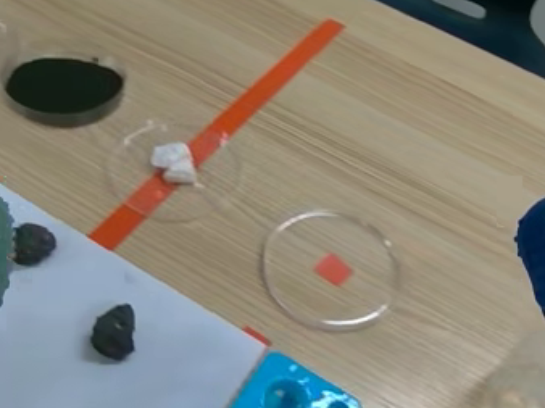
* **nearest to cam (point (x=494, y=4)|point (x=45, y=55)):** point (x=45, y=55)
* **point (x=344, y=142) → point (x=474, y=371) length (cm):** 19.8
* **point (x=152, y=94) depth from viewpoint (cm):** 49.5
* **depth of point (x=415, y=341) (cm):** 38.5
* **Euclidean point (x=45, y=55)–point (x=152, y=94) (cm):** 9.1
